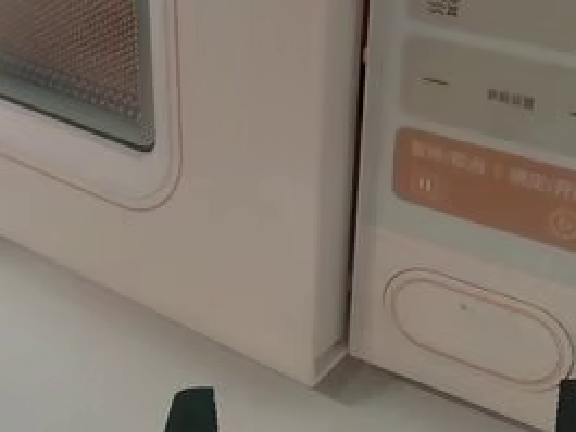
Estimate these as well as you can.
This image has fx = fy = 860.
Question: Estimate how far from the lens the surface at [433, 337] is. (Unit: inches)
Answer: 10.2 inches

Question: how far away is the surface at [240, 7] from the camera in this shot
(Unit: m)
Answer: 0.230 meters

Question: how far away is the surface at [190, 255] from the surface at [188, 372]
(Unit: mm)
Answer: 42 millimeters

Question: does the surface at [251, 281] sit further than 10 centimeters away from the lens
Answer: yes

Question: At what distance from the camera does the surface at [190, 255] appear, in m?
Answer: 0.284 meters

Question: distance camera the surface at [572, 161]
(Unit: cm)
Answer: 20.8 centimeters

